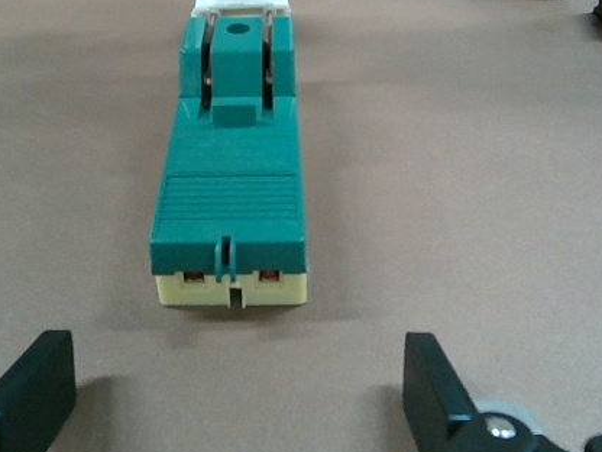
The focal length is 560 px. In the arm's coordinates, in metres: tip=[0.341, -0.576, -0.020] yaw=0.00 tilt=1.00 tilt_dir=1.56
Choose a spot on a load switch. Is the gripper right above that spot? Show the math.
Load switch: pixel (230, 186)
Spot straight below the gripper: (239, 366)
Offset right in the image ≈ -0.002 m
Offset up in the image ≈ 0.033 m
Image right, in the arm's axes = (cos(yaw), sin(yaw)) = (cos(0.00), sin(0.00)) = (1.000, 0.000)
Image up, in the arm's axes = (-sin(yaw), cos(yaw)) = (0.000, 1.000)
Move = offset right * image right + offset up * image up = -0.002 * (1.000, 0.000) + 0.033 * (0.000, 1.000) = (-0.002, 0.033) m
Target = tip + move = (0.341, -0.576) + (-0.002, 0.033) = (0.339, -0.543) m
Length of the move = sqrt((-0.002)^2 + 0.033^2) = 0.033 m
Lined up (within 0.02 m)? 0.033 >= 0.02, so no
